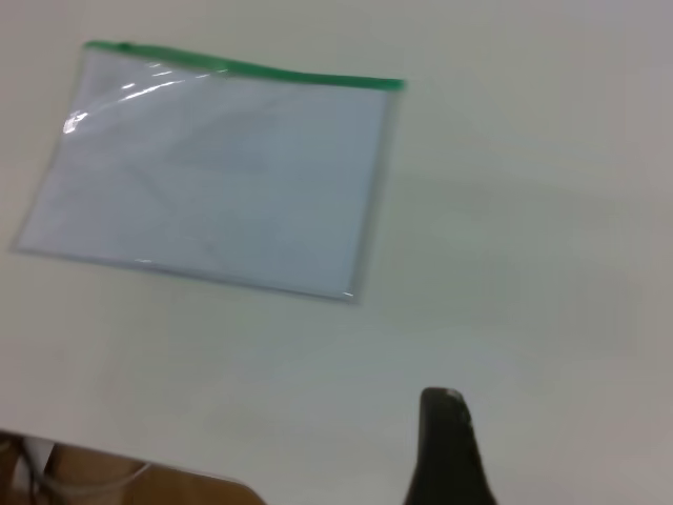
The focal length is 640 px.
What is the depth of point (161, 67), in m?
0.657
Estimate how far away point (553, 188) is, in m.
0.547
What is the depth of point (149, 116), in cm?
63.1
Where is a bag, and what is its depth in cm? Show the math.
Position in the image: (220, 169)
Edge pixels: (58, 142), (374, 191)
Span in the image = sqrt((374 - 58)^2 + (191 - 142)^2) = 320 px
Real span: about 31.4 cm
Distance = focal length * real span / span in the image = 640 * 31.4 / 320 = 62.8 cm
